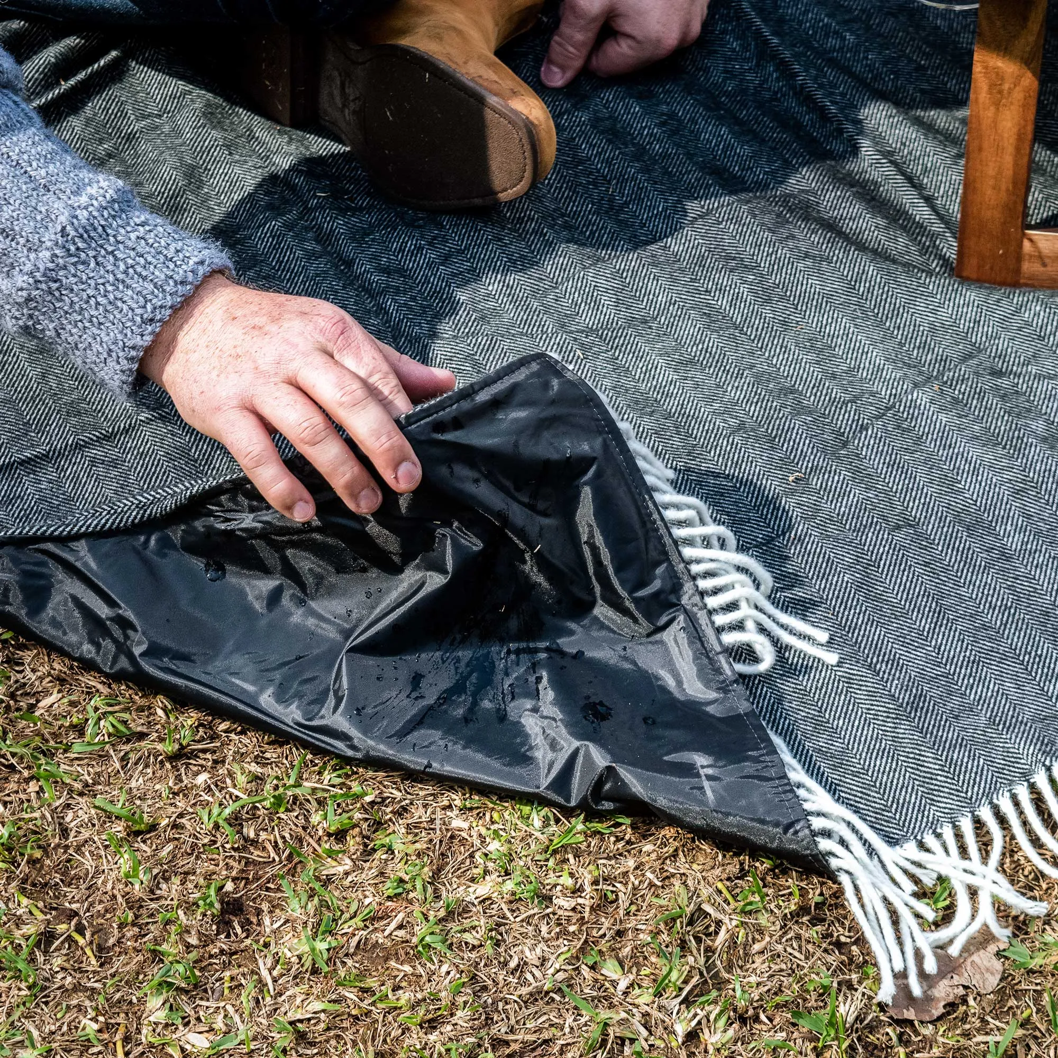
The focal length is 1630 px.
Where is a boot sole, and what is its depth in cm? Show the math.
Pixel: (425, 127)
Edges: (321, 70), (531, 186)
Size in the image = sqrt((531 - 321)^2 + (186 - 70)^2) = 240 px
Real size: about 17.0 cm
Depth = focal length * real size / size in the image = 1630 * 17.0 / 240 = 115.5 cm
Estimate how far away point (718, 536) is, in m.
1.012
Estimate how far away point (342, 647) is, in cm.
95.2
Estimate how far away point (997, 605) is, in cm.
100.4
